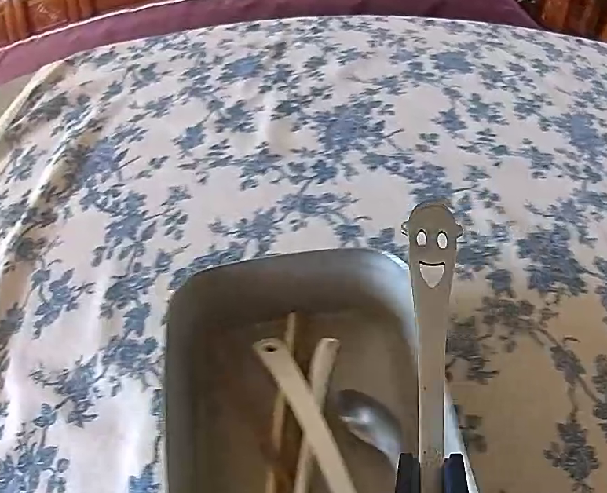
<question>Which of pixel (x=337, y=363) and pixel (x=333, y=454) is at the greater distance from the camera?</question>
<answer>pixel (x=337, y=363)</answer>
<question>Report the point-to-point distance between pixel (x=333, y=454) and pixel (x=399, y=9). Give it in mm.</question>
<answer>977</answer>
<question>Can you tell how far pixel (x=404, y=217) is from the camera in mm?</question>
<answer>339</answer>
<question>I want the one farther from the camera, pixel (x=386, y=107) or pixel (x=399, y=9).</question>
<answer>pixel (x=399, y=9)</answer>
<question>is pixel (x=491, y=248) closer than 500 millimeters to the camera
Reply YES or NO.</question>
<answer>YES</answer>
